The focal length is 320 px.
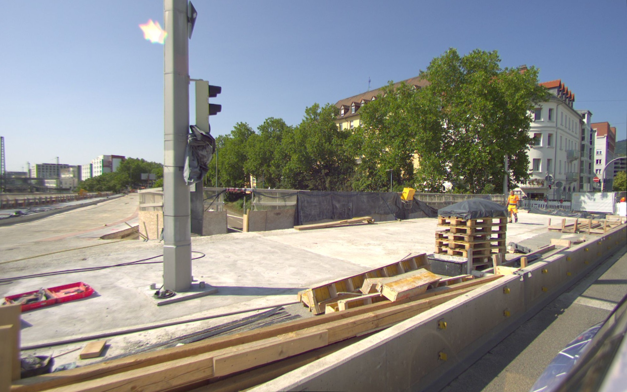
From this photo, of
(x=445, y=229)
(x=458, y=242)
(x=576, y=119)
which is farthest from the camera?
(x=576, y=119)

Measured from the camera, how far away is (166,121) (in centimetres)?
487

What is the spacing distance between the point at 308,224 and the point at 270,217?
5.33 feet

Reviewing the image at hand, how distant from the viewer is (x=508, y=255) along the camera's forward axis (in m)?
8.01

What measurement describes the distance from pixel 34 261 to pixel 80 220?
14.0m

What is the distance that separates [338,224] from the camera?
1304cm

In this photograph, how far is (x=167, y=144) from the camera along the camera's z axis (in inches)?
190

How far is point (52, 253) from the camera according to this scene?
299 inches

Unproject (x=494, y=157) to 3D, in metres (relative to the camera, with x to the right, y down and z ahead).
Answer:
(18.81, -3.38, 32.86)

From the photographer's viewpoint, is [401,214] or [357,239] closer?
[357,239]

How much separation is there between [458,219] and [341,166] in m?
44.7

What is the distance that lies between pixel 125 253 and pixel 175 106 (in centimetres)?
407

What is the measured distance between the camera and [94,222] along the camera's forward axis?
17.2 m

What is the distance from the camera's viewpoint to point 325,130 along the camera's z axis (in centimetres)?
5677

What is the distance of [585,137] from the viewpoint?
57484 millimetres

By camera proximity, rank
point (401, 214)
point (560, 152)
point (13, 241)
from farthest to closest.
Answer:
point (560, 152) → point (401, 214) → point (13, 241)

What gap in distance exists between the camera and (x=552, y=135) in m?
45.8

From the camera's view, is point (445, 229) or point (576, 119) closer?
point (445, 229)

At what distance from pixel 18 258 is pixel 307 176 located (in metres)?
45.6

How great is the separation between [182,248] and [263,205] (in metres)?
4.67

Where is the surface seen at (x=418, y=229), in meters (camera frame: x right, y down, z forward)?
(4.45, 1.44, 13.22)

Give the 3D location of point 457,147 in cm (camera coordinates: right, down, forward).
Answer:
(1530, -440, 3345)
